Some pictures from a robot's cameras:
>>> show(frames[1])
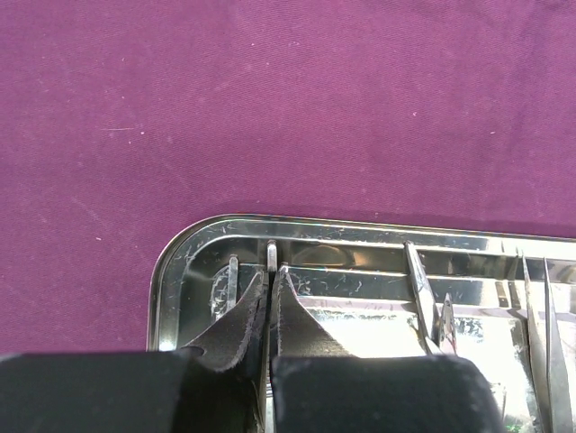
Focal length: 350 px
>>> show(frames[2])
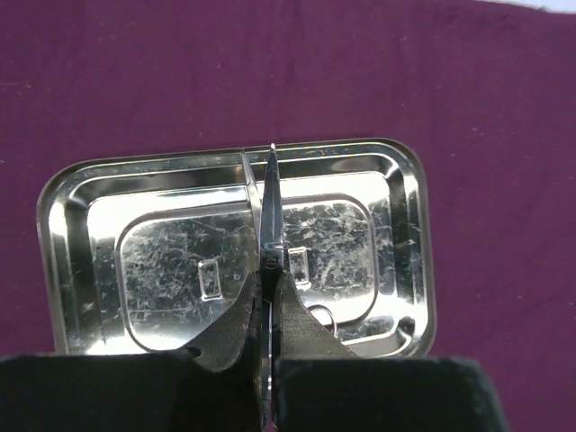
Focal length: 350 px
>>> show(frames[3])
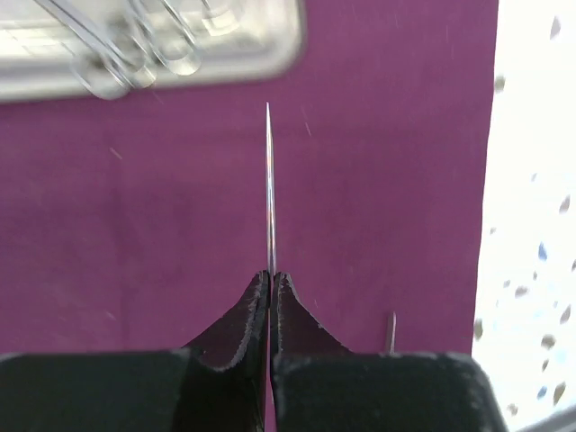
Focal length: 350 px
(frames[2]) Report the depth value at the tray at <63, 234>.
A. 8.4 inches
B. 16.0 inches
A.
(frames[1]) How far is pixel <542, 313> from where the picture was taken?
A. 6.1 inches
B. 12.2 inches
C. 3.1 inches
A.
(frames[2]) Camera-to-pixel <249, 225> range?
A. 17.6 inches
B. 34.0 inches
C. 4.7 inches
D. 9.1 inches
D.
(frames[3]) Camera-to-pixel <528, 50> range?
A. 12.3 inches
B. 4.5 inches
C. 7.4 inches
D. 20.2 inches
A.
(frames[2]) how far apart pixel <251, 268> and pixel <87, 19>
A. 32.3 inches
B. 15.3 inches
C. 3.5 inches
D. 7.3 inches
D.
